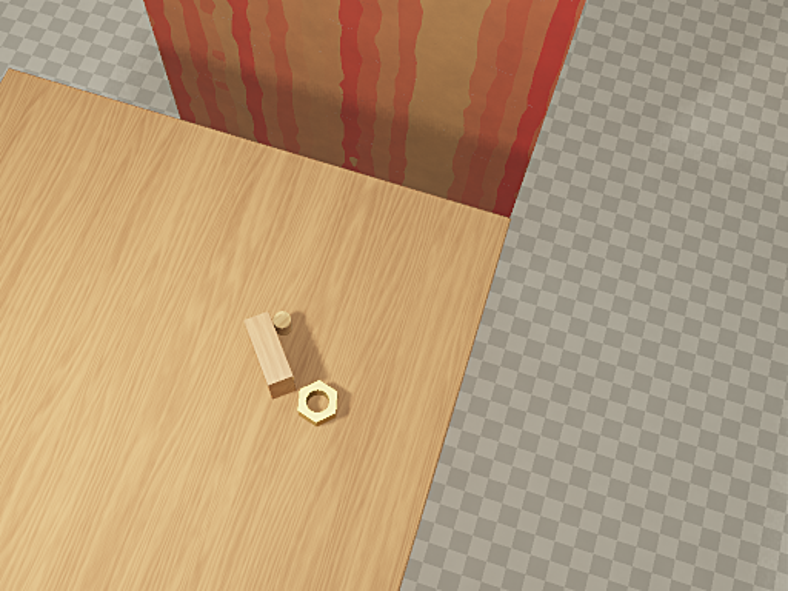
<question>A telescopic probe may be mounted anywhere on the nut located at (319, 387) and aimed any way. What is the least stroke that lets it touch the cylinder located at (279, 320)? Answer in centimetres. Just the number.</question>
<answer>6.6</answer>
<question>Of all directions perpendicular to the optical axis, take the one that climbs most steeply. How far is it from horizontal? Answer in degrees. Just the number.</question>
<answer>22</answer>
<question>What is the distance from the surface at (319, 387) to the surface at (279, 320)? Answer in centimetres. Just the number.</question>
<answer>8.3</answer>
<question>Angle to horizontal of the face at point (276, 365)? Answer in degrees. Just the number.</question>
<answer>0</answer>
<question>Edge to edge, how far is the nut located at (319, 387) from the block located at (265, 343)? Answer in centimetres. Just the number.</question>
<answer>0.7</answer>
